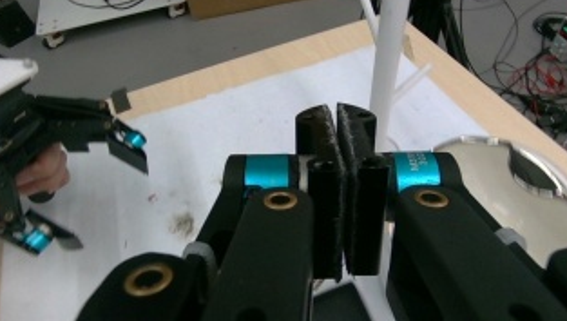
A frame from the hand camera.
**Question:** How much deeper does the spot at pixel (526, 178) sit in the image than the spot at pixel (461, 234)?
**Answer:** 18.8 cm

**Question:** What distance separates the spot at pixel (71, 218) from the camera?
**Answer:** 40.2 cm

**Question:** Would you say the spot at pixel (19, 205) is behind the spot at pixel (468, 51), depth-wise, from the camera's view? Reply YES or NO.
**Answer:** NO

